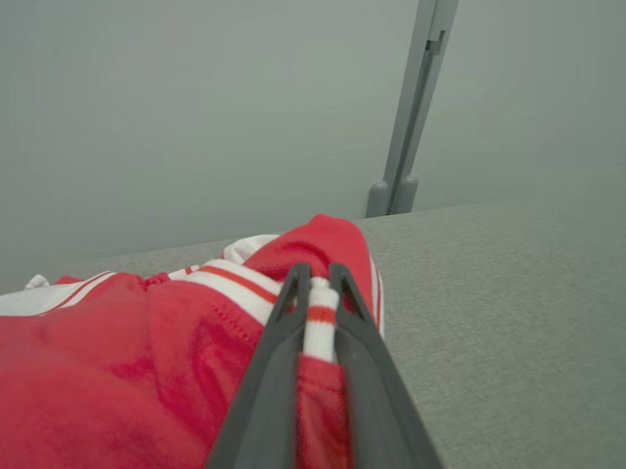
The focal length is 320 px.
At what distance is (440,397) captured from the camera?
0.641 feet

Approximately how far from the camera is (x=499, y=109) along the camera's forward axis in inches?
25.11

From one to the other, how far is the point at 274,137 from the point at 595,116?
0.759 m

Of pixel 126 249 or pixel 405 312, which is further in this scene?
pixel 126 249

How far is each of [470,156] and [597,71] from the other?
31.2 cm

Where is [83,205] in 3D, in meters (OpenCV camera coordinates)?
(-0.371, -0.047, 0.524)

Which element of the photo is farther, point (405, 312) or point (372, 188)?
point (372, 188)

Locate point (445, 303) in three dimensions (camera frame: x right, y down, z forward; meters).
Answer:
(0.110, 0.058, 0.259)

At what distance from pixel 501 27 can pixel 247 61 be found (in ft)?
1.430

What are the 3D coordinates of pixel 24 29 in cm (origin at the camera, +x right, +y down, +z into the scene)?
(-33.9, -24.2, 37.5)

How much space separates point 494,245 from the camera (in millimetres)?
333

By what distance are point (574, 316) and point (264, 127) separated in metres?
0.476

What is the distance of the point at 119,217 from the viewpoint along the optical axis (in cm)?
55.3

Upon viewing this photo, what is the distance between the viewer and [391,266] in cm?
29.0

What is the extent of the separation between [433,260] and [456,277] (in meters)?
0.028

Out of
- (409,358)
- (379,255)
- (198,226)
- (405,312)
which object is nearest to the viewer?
(409,358)

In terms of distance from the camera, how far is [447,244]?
1.077 feet

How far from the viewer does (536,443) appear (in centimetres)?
17.5

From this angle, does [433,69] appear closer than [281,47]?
No

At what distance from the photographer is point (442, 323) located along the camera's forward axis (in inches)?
9.51

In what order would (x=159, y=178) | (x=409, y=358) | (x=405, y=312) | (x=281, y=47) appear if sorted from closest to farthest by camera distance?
(x=409, y=358) → (x=405, y=312) → (x=281, y=47) → (x=159, y=178)

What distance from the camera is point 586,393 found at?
0.658 ft

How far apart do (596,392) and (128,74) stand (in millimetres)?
597
